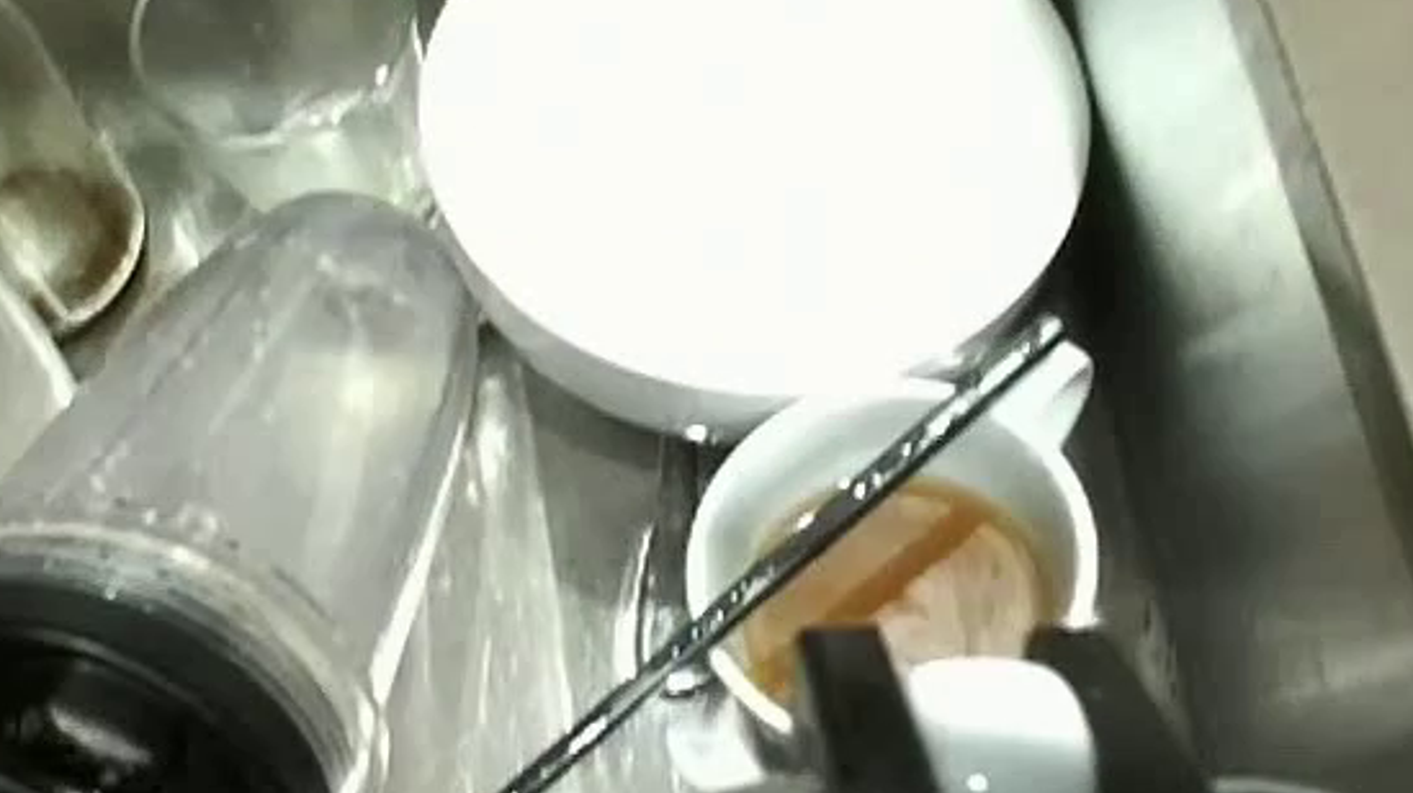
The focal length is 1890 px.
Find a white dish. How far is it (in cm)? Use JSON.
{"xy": [752, 111], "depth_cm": 46.9}
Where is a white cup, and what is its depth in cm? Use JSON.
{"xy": [819, 433], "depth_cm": 43.2}
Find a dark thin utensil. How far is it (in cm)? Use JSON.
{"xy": [981, 390], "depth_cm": 41.6}
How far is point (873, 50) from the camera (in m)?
0.47
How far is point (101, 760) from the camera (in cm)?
32.7
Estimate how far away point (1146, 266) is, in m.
0.42
